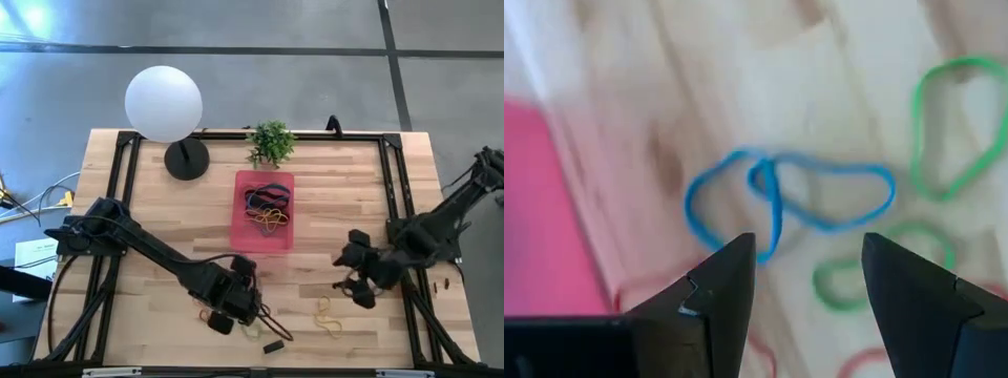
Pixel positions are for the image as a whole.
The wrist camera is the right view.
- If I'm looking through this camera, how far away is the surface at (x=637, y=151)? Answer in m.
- 0.201 metres
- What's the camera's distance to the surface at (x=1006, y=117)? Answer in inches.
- 5.8 inches
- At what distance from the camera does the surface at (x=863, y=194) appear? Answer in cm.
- 16.7 centimetres
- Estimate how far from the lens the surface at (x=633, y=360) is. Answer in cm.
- 3.6 centimetres
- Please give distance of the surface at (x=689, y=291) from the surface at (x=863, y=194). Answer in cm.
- 12.1 centimetres
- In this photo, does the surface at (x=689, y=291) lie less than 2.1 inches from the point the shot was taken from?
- no
